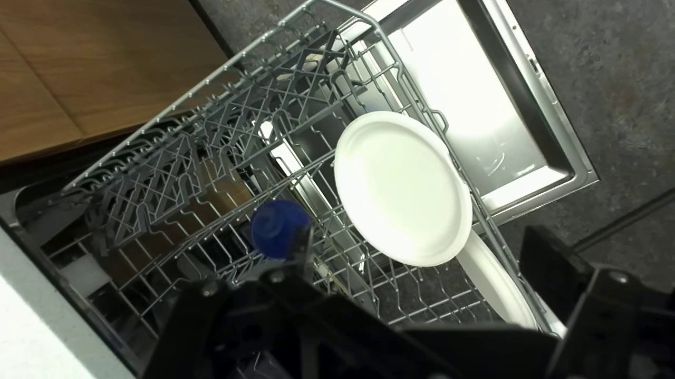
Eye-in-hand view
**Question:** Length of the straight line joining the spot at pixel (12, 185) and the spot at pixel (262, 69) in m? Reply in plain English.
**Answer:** Straight-line distance, the spot at pixel (12, 185) to the spot at pixel (262, 69): 0.300 metres.

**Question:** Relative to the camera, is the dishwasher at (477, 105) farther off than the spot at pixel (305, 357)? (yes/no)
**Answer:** yes

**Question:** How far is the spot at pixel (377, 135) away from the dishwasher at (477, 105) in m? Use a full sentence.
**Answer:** The real-world distance between the spot at pixel (377, 135) and the dishwasher at (477, 105) is approximately 0.541 metres.

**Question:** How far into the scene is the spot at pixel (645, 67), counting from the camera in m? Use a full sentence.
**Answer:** The photo places the spot at pixel (645, 67) at a depth of 0.957 metres.

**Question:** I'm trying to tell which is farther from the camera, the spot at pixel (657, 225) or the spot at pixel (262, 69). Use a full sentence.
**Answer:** Comparing the spot at pixel (657, 225) with the spot at pixel (262, 69), the object at greater depth is the spot at pixel (657, 225).

